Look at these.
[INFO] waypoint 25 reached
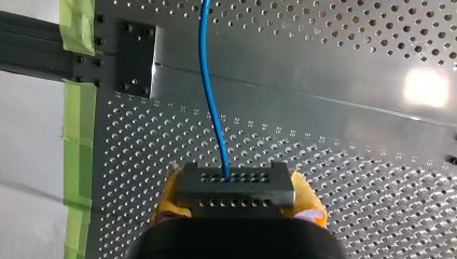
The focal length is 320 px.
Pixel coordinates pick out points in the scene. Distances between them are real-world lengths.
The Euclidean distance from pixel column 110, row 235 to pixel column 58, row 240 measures 4.2 in.
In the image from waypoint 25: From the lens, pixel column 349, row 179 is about 17.7 in away.
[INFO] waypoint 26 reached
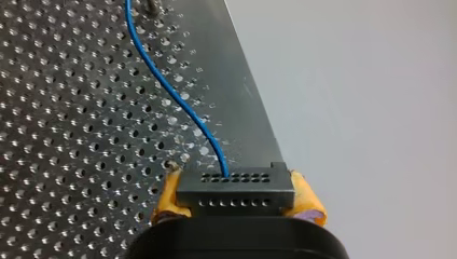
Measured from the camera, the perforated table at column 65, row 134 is 12.7 in away.
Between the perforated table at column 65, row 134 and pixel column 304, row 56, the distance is 10.0 in.
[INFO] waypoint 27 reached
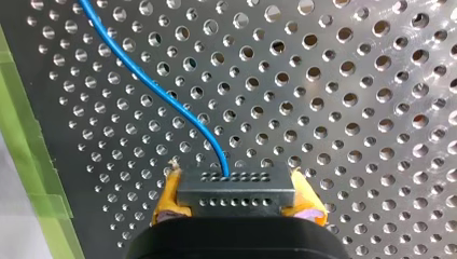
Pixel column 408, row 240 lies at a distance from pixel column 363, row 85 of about 4.9 in.
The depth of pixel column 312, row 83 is 8.2 in.
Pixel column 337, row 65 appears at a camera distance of 7.9 in.
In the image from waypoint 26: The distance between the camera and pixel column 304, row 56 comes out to 13.4 in.
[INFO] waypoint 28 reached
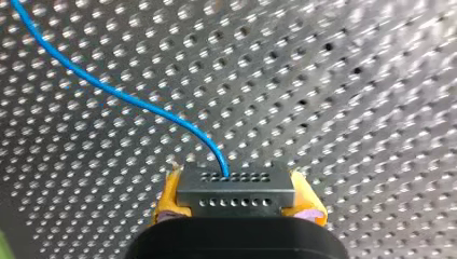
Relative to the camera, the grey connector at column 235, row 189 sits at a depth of 4.4 in.
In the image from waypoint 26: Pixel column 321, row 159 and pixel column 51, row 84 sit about 11.1 in from each other.
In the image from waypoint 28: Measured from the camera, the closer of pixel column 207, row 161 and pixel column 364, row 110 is pixel column 364, row 110.
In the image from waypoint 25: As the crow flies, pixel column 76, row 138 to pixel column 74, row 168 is 2.1 in.
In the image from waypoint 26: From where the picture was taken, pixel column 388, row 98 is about 13.5 in away.
